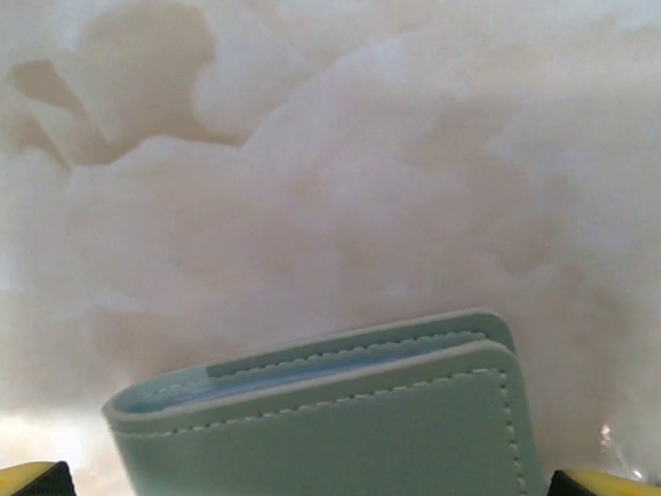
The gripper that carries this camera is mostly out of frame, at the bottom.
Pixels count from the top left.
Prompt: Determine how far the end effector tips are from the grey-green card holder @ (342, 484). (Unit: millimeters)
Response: 9 mm

